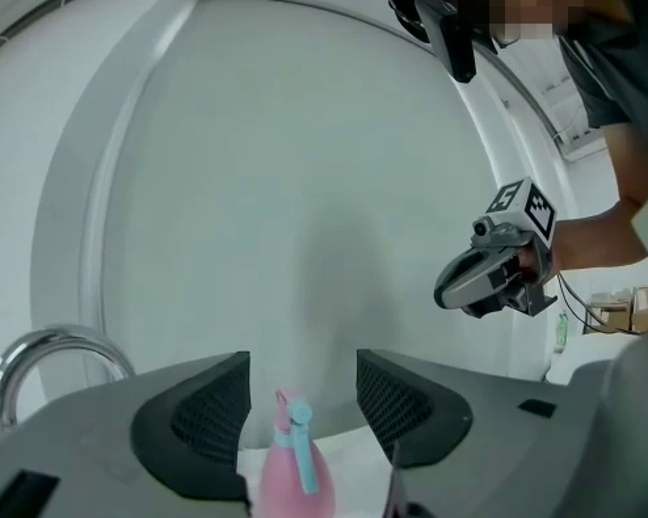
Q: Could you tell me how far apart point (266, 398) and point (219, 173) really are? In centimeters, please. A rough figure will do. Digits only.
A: 54
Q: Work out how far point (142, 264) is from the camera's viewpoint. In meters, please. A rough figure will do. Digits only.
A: 0.32
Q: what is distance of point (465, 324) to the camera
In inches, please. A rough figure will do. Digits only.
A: 24
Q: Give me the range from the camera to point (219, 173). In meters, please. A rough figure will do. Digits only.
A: 0.40
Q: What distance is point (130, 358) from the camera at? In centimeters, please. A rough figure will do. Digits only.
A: 29
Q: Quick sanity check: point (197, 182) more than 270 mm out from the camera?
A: Yes.
